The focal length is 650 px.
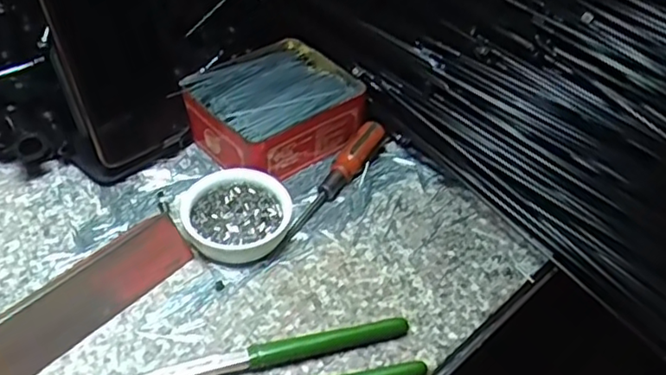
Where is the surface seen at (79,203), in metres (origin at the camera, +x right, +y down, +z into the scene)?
(-0.183, 0.012, 0.466)

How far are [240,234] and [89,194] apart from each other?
12.3 cm

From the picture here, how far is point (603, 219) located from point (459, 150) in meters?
0.113

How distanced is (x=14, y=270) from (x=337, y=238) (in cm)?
21.4

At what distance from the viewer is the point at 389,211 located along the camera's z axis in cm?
48.4

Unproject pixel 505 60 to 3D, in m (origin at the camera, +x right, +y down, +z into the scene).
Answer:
(0.132, -0.097, 0.495)

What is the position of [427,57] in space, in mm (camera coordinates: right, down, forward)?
(75, -103, 515)

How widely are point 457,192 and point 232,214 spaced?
0.173 meters

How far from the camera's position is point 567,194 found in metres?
0.457

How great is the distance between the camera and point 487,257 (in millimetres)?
458

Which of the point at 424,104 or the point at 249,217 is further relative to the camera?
the point at 424,104

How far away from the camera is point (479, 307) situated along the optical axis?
423mm

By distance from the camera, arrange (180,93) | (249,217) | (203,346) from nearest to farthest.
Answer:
(203,346)
(249,217)
(180,93)

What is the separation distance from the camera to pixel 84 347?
1.247 ft

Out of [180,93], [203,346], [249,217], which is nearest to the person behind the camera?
[203,346]

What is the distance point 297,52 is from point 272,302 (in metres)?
0.243

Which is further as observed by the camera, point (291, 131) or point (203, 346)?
point (291, 131)

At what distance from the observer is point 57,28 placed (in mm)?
426

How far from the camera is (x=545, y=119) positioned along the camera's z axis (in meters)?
0.477

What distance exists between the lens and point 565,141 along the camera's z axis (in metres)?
0.468

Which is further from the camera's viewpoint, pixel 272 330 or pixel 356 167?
pixel 356 167

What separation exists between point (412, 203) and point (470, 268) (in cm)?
7.1

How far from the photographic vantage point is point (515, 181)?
47.5cm
